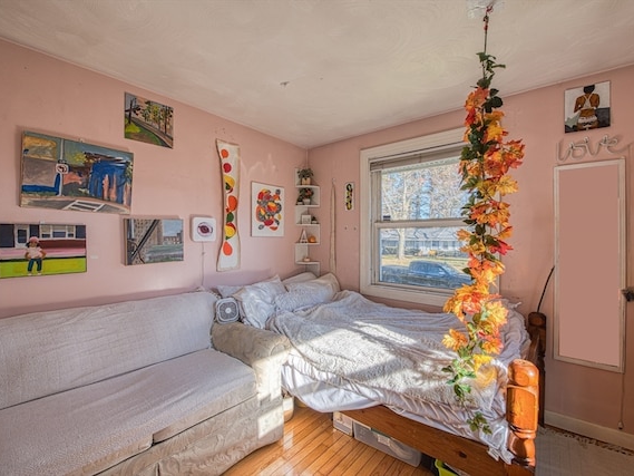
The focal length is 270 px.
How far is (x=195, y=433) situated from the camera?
1.53 meters

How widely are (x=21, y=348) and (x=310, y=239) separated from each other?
2.52 metres

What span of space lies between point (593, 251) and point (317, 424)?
2.41 m

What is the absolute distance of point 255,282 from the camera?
3.00m

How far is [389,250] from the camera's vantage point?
2.98m

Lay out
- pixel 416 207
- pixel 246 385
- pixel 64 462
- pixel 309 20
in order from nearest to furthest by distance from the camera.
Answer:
pixel 64 462, pixel 309 20, pixel 246 385, pixel 416 207

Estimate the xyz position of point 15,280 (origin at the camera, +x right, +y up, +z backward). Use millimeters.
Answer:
(-1842, -260, -1762)

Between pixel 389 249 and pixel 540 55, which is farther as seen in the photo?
pixel 389 249

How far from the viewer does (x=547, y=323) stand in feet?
6.44

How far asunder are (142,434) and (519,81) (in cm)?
324

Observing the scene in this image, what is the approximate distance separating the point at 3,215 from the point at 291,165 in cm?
242

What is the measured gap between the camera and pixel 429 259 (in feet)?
8.75

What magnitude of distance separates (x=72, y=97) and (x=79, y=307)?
56.8 inches

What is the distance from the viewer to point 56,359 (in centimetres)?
164

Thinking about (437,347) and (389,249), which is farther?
(389,249)

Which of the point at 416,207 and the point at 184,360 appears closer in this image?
the point at 184,360

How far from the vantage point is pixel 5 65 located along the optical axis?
1724 millimetres

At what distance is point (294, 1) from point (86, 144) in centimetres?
171

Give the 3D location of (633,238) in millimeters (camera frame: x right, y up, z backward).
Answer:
(2148, 0, -1689)

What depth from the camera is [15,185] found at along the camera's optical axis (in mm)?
1765

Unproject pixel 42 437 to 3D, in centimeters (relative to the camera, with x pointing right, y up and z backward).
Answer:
(-120, -88, -126)

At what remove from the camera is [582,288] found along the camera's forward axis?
6.08 feet

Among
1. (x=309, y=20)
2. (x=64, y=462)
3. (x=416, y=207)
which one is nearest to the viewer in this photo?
(x=64, y=462)
